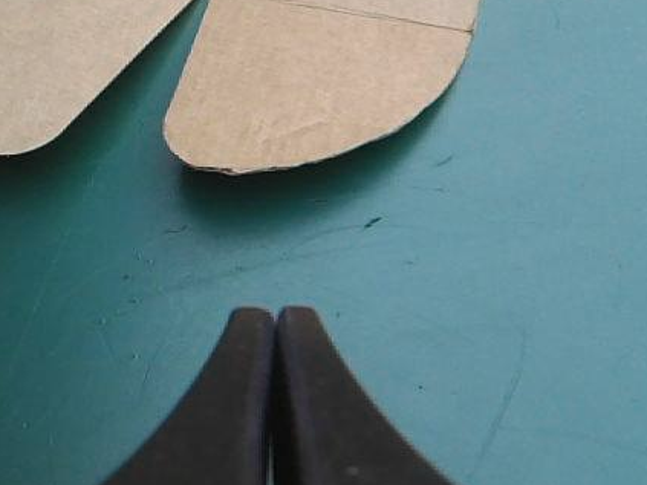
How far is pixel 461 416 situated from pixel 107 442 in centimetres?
10.1

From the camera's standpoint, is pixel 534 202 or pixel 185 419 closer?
pixel 185 419

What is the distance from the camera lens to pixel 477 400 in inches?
9.01

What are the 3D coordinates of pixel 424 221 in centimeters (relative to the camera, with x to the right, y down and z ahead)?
(3.2, -0.7, 24.7)

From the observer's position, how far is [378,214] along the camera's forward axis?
0.25m

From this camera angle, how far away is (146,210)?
0.795ft

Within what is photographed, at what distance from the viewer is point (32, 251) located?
0.23 metres

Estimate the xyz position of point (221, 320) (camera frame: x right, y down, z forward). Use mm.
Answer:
(-31, 24, 232)

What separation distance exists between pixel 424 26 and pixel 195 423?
217mm

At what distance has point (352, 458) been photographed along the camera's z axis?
0.08 metres

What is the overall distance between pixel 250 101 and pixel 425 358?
0.330 ft

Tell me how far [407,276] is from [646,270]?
0.07m

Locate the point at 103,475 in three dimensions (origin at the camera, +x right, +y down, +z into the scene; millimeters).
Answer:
(-61, 64, 215)

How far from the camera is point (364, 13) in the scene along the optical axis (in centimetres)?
27.2

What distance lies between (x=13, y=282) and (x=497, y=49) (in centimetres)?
18.2

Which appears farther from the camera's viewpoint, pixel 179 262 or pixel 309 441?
pixel 179 262

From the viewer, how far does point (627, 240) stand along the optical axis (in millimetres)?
248

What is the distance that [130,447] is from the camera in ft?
0.71

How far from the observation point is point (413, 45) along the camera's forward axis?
26.9 centimetres

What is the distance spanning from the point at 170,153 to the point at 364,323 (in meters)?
0.09

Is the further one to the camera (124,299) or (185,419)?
(124,299)
